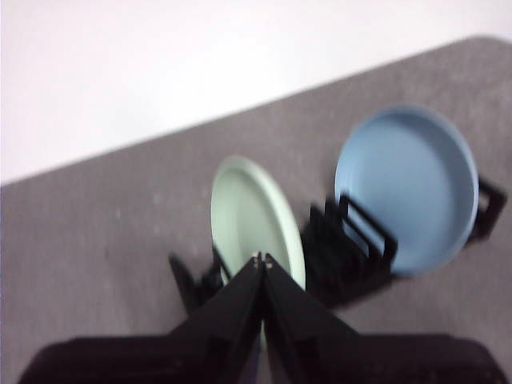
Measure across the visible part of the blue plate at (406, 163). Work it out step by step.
Real size: about 18.7 cm
Edge pixels: (364, 121), (461, 247)
Size in pixels = sqrt((461 - 364)^2 + (247 - 121)^2) = 159 px
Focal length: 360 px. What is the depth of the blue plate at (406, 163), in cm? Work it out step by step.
Depth = focal length * real size / size in pixels = 360 * 18.7 / 159 = 42.3 cm
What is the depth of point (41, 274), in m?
0.530
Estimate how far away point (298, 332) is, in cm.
7.9
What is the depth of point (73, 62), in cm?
64.4
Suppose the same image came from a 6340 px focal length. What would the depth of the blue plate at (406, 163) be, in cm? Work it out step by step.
Depth = focal length * real size / size in pixels = 6340 * 18.7 / 159 = 745.6 cm
